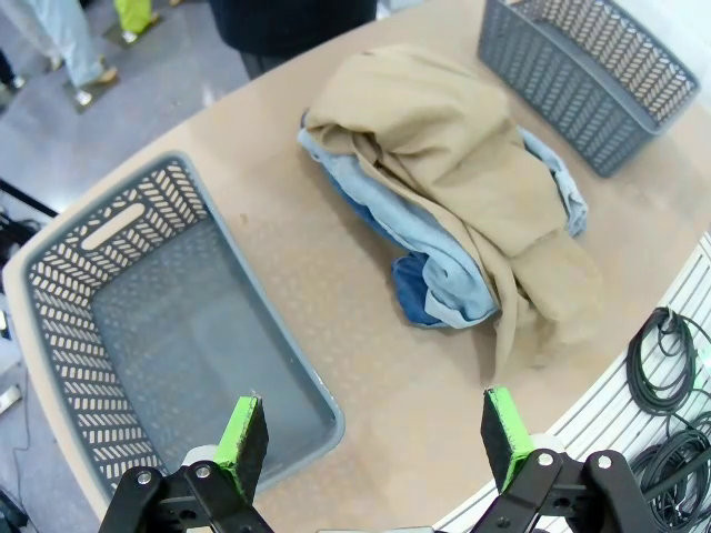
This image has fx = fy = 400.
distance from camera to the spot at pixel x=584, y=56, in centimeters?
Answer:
53.6 cm.
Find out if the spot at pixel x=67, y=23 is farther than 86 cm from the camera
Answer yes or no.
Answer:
Yes.
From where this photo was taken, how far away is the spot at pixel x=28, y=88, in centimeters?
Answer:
166.2 cm.
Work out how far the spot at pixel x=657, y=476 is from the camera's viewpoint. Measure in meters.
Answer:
0.453 m.
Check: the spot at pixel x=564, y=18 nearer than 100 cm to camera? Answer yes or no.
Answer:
Yes.
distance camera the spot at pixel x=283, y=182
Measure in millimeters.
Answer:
476 mm.
